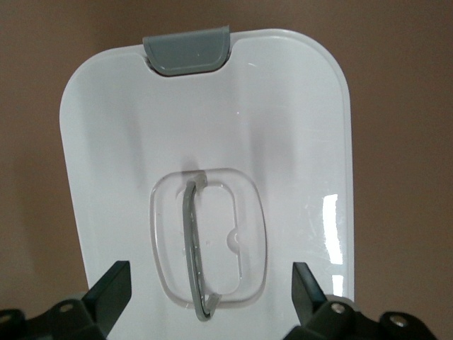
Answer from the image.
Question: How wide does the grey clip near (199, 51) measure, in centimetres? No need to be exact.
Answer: Roughly 3 centimetres

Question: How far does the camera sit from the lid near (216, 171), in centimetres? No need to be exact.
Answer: Roughly 22 centimetres

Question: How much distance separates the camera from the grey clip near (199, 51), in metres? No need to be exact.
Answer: Roughly 0.20 metres

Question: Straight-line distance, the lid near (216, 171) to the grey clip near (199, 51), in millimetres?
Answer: Roughly 90 millimetres

